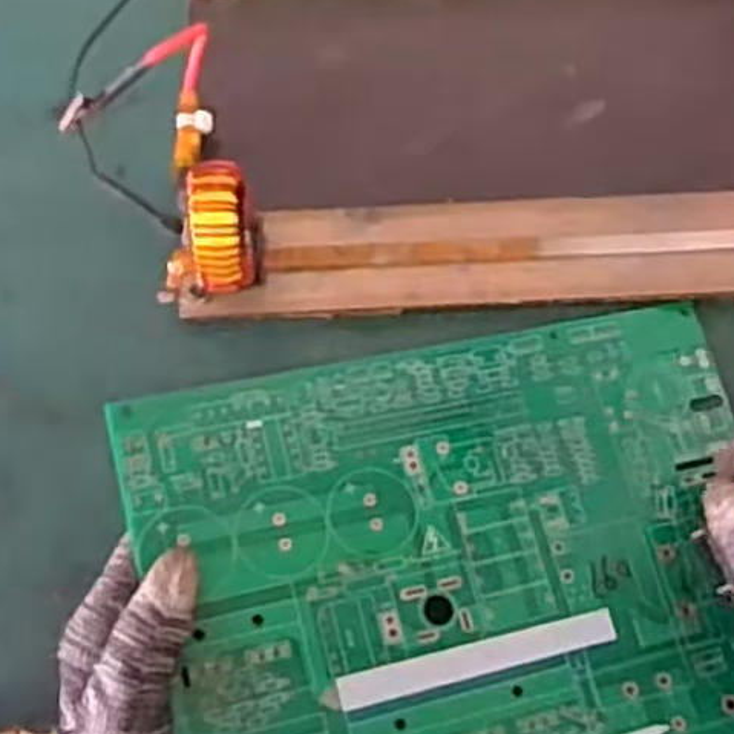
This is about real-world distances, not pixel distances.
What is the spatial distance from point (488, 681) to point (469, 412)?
0.355ft

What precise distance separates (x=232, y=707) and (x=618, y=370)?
0.213 meters

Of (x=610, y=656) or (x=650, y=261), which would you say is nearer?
(x=610, y=656)

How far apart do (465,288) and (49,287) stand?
0.186m

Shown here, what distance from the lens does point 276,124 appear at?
49.1 centimetres

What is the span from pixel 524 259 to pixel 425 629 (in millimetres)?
173

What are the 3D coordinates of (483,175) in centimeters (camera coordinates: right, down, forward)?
(5.5, -8.8, 48.6)

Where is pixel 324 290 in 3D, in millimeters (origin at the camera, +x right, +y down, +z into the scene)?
(-18, -33, 464)

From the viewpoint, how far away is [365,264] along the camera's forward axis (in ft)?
1.528

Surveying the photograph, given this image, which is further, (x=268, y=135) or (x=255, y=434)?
(x=268, y=135)

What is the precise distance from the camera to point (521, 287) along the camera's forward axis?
0.458 meters

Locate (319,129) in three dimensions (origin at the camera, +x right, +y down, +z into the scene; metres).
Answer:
(-0.021, -0.109, 0.492)

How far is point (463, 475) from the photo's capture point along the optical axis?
1.356 feet

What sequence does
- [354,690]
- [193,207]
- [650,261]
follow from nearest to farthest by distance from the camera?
1. [354,690]
2. [193,207]
3. [650,261]

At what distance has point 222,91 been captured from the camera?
0.493 meters

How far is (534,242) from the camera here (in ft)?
1.534

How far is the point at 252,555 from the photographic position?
38.6cm

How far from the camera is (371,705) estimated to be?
372 mm

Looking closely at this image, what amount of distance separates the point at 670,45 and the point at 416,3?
12.3cm

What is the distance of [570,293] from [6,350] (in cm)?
25.0

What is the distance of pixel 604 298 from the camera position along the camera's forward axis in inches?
18.01

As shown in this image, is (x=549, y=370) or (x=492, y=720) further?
(x=549, y=370)

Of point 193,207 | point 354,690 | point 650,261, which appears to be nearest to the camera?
point 354,690
